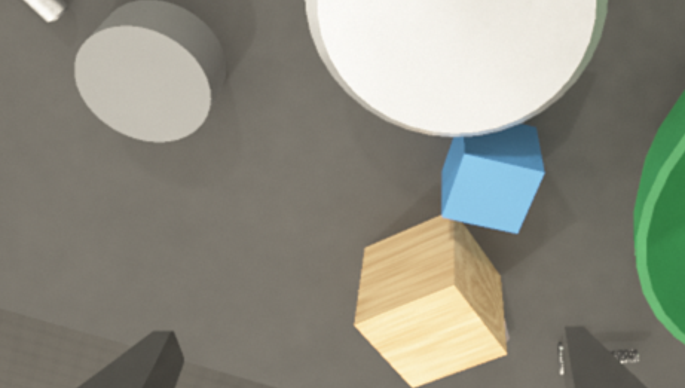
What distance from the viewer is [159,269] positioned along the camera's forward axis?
320mm

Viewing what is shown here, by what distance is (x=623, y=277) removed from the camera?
0.293 m

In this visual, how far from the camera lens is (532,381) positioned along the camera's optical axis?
0.341 meters

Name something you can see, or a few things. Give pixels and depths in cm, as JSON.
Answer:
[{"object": "cylinder", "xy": [150, 70], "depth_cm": 23.6}, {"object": "block", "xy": [492, 177], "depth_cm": 23.5}]

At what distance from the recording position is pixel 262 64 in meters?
0.252

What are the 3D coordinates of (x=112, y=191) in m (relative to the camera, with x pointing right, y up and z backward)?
(-0.088, 0.001, -0.296)

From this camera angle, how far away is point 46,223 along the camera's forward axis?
310mm

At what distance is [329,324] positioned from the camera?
331mm

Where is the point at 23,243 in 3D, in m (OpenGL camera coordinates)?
(-0.129, -0.020, -0.319)

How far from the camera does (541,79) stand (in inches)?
8.00

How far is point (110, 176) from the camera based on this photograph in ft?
0.955
